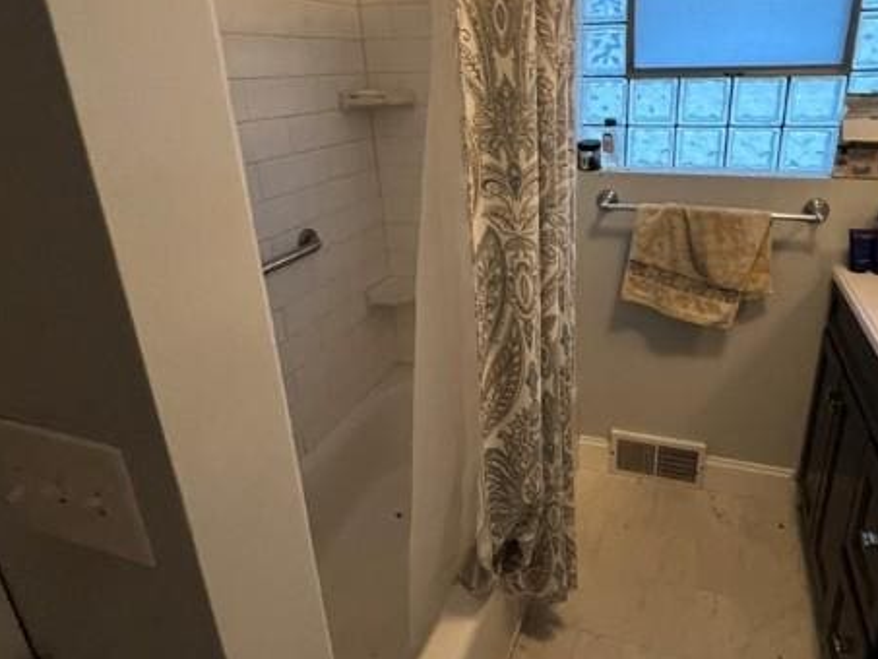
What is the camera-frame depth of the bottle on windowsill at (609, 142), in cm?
192.0
